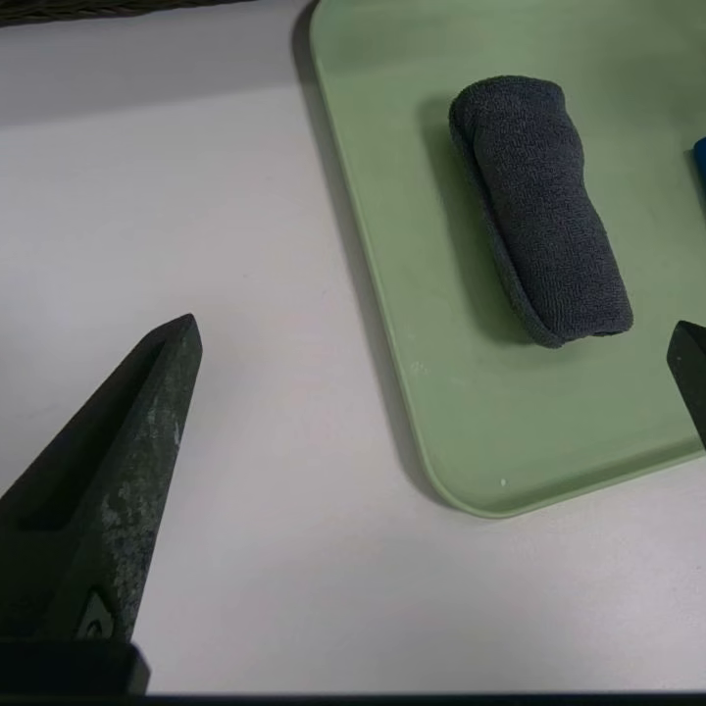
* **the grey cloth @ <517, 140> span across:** 0.05 m
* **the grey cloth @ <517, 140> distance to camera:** 0.28 m
